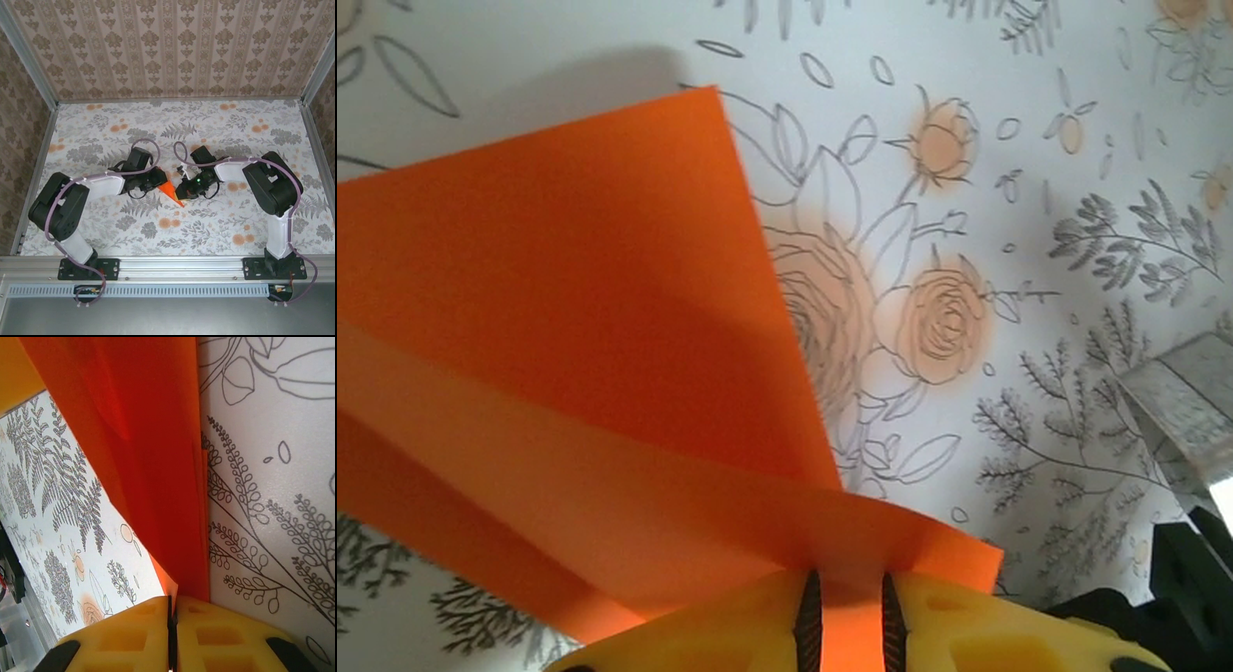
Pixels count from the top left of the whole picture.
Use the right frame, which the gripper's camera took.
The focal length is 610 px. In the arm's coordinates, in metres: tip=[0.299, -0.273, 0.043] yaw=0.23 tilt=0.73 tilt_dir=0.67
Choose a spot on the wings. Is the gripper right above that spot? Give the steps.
Wings: pixel (569, 359)
Spot straight below the gripper: (758, 538)
Error right in the picture ~ -0.030 m
Error up in the picture ~ 0.038 m
Picture right, in the arm's axes = (cos(yaw), sin(yaw)) = (cos(0.23), sin(0.23)) = (0.974, 0.228)
Picture up, in the arm's axes = (-sin(yaw), cos(yaw)) = (-0.228, 0.974)
Move = error right * picture right + error up * picture up = -0.030 * (0.974, 0.228) + 0.038 * (-0.228, 0.974) = (-0.038, 0.030) m
Target = tip + move = (0.299, -0.273) + (-0.038, 0.030) = (0.261, -0.243) m
Distance to move = sqrt((-0.038)**2 + 0.030**2) = 0.048 m
Lined up (within 0.02 m)? 0.048 >= 0.02, so no
